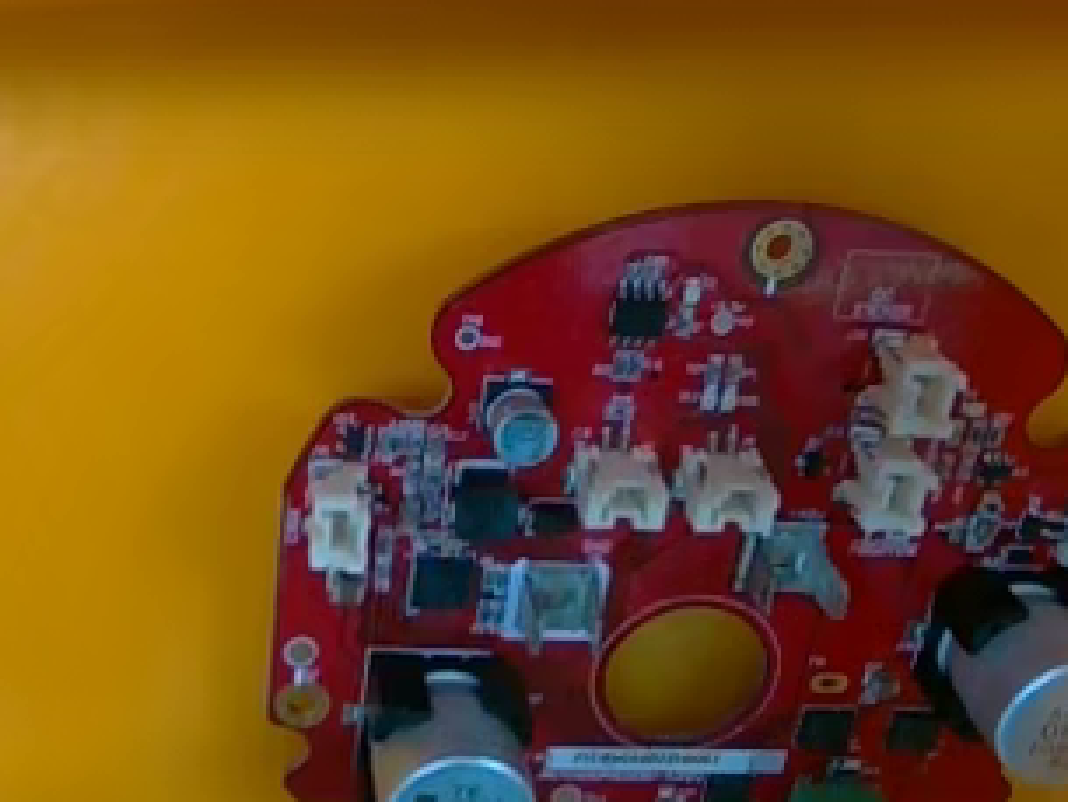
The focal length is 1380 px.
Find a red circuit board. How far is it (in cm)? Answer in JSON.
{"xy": [782, 334], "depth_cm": 13.8}
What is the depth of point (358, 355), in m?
0.15
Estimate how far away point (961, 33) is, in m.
0.14
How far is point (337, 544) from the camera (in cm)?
13.6
